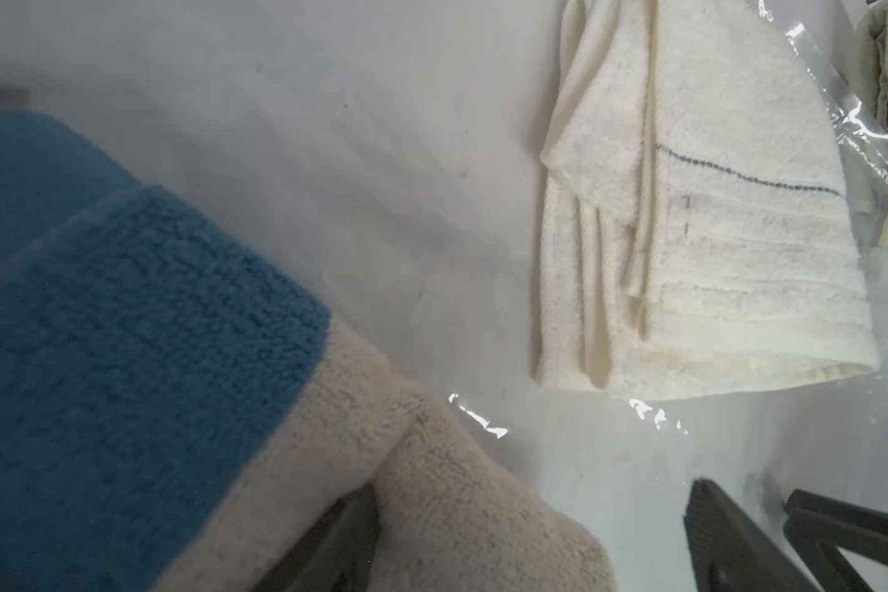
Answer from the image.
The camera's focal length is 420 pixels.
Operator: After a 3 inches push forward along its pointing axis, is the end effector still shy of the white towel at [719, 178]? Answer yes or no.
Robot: yes
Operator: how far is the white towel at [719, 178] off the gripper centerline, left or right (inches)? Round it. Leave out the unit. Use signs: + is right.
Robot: +4
